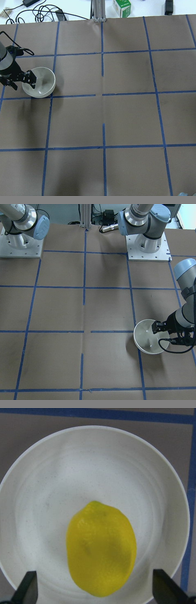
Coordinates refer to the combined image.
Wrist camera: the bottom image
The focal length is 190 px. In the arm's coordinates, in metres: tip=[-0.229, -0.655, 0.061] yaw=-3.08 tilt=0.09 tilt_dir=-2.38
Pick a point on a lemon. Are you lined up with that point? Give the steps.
Lemon: at (101, 549)
Spot straight below the gripper: (93, 574)
Error right in the image ≈ 0.005 m
Error up in the image ≈ 0.024 m
Image right, in the arm's axes = (cos(yaw), sin(yaw)) = (cos(-3.08), sin(-3.08)) = (-0.998, -0.062)
Image up, in the arm's axes = (-sin(yaw), cos(yaw)) = (0.062, -0.998)
Move = error right · image right + error up · image up = 0.005 · (-0.998, -0.062) + 0.024 · (0.062, -0.998) = (-0.004, -0.024) m
Target = tip + move = (-0.229, -0.655) + (-0.004, -0.024) = (-0.233, -0.679) m
Length of the move = √((-0.004)² + (-0.024)²) = 0.024 m
Lined up (within 0.02 m)? 0.024 ≥ 0.02, so no
